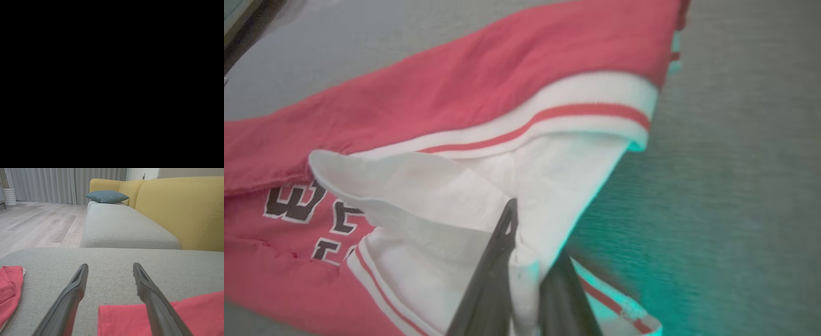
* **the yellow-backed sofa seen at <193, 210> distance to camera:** 0.63 metres
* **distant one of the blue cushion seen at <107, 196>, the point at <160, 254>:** The blue cushion seen at <107, 196>
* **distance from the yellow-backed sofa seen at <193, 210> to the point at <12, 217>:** 2.41 metres
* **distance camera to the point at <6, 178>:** 2.36 metres
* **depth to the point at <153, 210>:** 1.06 metres
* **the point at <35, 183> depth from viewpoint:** 3.02 metres
